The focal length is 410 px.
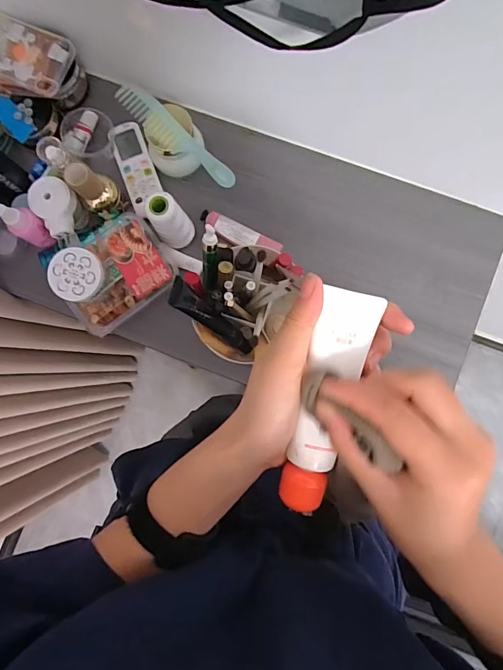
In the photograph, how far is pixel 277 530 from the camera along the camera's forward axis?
0.312 metres

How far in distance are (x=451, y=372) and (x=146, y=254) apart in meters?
0.442

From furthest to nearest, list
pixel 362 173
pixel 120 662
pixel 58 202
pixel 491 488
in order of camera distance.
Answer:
pixel 491 488 → pixel 362 173 → pixel 58 202 → pixel 120 662

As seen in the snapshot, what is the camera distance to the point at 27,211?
0.523 metres

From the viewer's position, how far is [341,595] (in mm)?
281

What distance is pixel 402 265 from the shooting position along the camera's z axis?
60.2 cm

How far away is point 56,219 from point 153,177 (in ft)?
0.481

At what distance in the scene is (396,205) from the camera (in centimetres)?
59.4

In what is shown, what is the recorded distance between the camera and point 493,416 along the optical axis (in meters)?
1.335

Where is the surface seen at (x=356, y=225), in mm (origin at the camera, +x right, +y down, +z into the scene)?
(155, -162, 609)

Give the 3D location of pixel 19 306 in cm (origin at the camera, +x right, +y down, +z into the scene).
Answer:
(-36.2, -4.5, 64.3)

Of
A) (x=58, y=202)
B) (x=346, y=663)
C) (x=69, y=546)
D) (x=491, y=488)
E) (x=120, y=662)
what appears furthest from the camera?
(x=491, y=488)

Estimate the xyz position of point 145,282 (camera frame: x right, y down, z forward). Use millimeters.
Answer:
(-137, -68, 535)

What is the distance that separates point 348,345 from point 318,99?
129.1cm

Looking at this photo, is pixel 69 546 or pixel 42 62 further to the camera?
pixel 42 62

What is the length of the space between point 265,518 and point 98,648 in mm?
139

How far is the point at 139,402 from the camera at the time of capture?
134.2 cm

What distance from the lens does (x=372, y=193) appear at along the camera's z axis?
598 millimetres

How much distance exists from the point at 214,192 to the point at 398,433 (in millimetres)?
511

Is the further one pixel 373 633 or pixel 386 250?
pixel 386 250

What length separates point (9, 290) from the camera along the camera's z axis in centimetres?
60.7

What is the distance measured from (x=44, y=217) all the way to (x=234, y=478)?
1.499 feet

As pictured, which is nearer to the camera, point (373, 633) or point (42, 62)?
point (373, 633)
